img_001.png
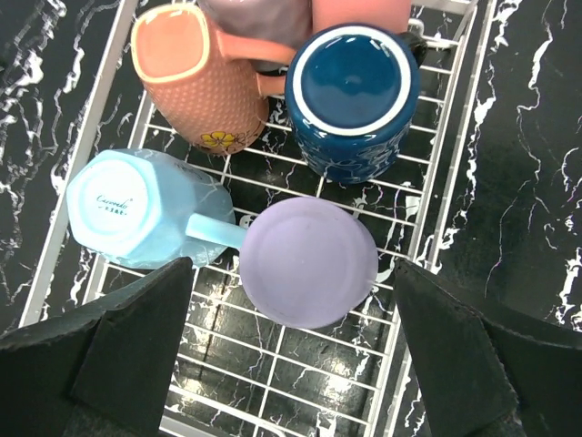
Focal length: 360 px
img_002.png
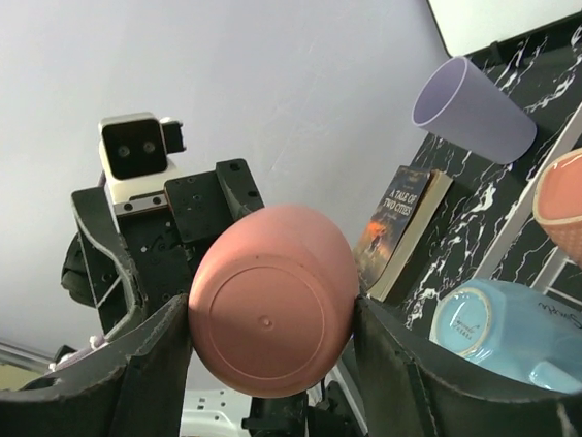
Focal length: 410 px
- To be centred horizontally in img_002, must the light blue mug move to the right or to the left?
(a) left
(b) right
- a
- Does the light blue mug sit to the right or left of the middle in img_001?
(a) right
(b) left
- b
